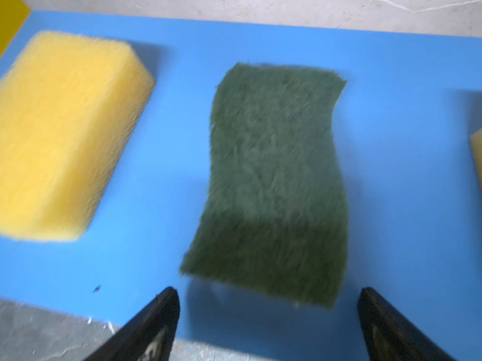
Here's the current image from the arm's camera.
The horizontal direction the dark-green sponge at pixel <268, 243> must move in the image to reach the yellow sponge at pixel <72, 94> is left.
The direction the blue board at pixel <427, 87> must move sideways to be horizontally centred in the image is left.
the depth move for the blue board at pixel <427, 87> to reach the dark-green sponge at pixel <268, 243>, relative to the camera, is closer
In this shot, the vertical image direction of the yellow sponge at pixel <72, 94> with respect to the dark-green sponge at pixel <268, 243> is up.
